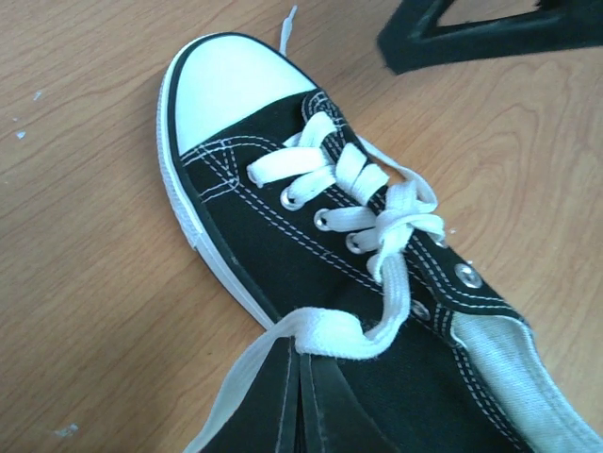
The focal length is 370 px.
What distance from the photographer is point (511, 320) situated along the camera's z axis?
4.79 inches

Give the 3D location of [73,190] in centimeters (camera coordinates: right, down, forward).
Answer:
(-10.7, -1.8, 17.3)

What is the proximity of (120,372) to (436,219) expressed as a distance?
5.42 inches

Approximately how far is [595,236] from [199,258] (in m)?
0.229

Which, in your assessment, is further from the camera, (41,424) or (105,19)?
(105,19)

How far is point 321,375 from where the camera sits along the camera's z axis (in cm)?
7.2

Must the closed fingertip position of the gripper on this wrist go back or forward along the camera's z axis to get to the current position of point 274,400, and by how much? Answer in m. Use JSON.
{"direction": "back", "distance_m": 0.031}

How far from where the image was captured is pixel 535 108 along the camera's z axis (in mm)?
249

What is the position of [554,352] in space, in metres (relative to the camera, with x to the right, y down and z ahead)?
(0.131, 0.063, 0.186)

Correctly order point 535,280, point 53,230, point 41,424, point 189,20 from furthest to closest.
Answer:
1. point 189,20
2. point 535,280
3. point 53,230
4. point 41,424

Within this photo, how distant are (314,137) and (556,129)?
0.196m

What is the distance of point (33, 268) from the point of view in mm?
157

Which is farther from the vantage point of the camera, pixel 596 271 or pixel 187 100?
pixel 596 271

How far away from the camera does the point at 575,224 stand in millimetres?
219

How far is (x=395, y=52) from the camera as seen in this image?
0.151m

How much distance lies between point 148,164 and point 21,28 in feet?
0.365

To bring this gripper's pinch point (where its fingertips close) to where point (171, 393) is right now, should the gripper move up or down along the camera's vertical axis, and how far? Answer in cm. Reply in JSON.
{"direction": "down", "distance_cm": 3.3}

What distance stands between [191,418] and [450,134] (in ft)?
0.682

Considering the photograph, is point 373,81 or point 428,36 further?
point 373,81

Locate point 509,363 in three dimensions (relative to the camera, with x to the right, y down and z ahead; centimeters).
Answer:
(7.2, 4.6, 12.5)

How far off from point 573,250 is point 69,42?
310mm

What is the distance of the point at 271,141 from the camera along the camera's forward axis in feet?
0.499

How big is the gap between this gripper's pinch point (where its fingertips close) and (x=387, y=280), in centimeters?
5.0

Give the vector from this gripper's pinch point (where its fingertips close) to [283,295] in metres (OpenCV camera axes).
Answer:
(-0.007, -0.008, 0.049)

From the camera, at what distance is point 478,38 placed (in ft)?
0.419

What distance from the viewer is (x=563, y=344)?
188 millimetres

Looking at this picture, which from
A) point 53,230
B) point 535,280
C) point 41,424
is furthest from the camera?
point 535,280
